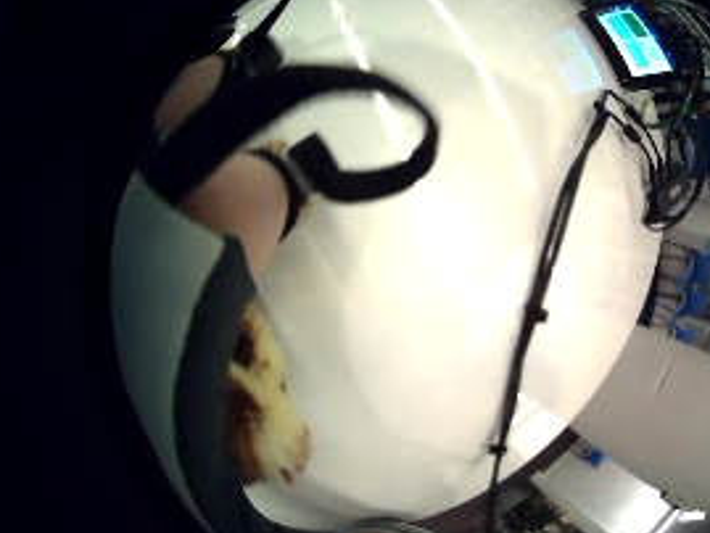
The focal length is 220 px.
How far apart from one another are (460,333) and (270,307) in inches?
3.57

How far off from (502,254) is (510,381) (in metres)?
0.084

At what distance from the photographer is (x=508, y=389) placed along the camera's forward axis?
0.099 m

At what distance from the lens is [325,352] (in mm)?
96

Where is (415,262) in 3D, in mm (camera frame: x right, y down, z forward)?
(26, -2, 91)

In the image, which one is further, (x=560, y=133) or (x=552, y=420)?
(x=552, y=420)

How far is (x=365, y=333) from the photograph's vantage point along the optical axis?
95mm

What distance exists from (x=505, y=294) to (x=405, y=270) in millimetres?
57

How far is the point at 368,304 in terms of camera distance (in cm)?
9.3

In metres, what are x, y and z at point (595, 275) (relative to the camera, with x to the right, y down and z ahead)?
(0.178, 0.007, 0.090)

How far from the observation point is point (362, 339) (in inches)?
3.75

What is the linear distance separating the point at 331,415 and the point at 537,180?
0.175 meters

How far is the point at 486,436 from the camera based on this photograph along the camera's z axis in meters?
0.107

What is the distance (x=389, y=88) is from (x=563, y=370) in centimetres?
22.6

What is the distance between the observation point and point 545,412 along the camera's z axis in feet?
0.350

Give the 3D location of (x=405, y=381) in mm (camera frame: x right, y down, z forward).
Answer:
(21, 58, 99)

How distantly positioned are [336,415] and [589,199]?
0.223 m

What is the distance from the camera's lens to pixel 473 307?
0.094 metres

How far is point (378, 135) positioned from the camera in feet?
0.264
